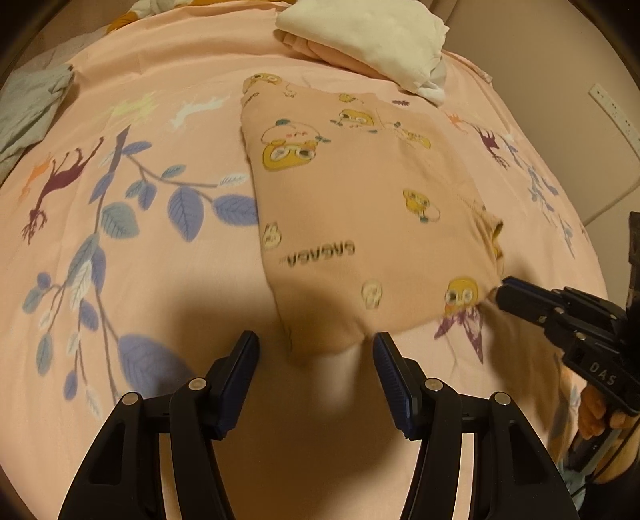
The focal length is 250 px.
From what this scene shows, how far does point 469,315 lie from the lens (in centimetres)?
15.1

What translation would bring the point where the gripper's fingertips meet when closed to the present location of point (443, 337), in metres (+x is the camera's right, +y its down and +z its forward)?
(0.079, 0.005, 0.008)

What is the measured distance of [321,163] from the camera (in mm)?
136

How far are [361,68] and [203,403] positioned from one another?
44.1 cm

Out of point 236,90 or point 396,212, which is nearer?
point 396,212

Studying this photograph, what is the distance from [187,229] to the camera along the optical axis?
0.439 ft

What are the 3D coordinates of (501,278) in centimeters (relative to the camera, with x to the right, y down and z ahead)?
(14.8, 0.3, 16.0)

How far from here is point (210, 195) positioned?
148mm

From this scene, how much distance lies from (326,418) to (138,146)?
25.1 cm

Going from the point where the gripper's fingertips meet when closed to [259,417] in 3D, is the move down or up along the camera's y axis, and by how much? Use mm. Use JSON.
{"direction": "down", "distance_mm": 33}

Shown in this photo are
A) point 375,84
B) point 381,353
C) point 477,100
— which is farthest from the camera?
point 477,100

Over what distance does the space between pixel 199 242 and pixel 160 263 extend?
27 mm

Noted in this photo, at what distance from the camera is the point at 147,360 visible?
0.322 feet

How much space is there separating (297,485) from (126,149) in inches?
10.97

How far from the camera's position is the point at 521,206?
0.245 meters

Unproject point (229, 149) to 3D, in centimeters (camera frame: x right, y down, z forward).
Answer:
(-7.2, -10.0, 17.0)

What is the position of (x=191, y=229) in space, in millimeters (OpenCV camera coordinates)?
(-77, -27, 134)

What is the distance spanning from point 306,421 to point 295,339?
4.2 cm

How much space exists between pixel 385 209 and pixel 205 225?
0.108 metres

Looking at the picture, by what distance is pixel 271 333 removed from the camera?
0.393 ft

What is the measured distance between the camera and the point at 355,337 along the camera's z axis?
11.2 centimetres

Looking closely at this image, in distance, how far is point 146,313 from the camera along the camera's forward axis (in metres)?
0.108

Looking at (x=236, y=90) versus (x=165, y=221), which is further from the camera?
(x=236, y=90)

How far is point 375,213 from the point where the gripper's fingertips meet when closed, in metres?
0.076

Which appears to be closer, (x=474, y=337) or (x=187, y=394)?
(x=187, y=394)

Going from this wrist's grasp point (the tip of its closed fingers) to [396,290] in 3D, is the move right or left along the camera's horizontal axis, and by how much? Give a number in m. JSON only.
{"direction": "right", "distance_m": 0.040}

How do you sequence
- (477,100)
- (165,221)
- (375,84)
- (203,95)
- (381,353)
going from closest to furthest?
(381,353) < (165,221) < (203,95) < (375,84) < (477,100)
